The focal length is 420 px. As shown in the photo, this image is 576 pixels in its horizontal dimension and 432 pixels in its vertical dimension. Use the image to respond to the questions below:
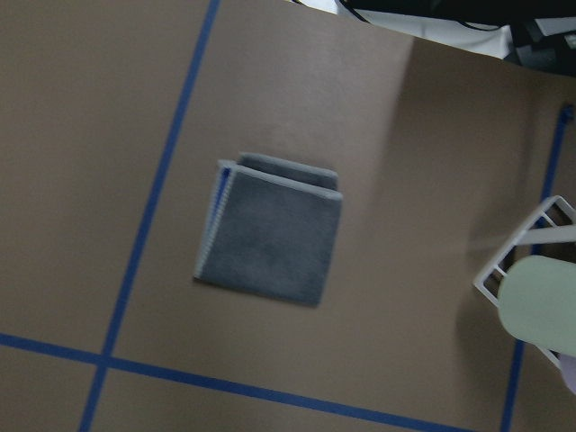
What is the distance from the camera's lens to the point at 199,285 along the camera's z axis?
0.402 meters

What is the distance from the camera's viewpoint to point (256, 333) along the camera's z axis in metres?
0.403

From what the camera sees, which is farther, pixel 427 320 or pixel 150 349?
pixel 427 320

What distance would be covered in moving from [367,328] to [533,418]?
0.195 m

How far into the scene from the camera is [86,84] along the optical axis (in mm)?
411

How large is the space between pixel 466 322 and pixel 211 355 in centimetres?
25.8

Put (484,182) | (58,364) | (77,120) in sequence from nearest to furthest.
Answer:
(58,364)
(77,120)
(484,182)

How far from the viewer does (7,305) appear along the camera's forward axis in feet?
1.256

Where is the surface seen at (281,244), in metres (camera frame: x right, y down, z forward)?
(-0.008, 0.029, 0.403)

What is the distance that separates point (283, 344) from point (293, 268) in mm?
74

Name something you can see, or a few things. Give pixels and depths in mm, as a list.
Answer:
- grey cloth [270, 229]: 403 mm

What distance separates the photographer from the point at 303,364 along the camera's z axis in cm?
40.4

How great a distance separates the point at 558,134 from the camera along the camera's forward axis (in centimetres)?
45.6

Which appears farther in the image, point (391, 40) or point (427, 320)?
point (391, 40)

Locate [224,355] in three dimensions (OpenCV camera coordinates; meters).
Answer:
(-0.062, 0.135, 0.398)

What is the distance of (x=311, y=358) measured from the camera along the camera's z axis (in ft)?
1.330

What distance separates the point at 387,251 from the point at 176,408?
0.253m

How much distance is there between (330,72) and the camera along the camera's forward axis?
1.436 ft
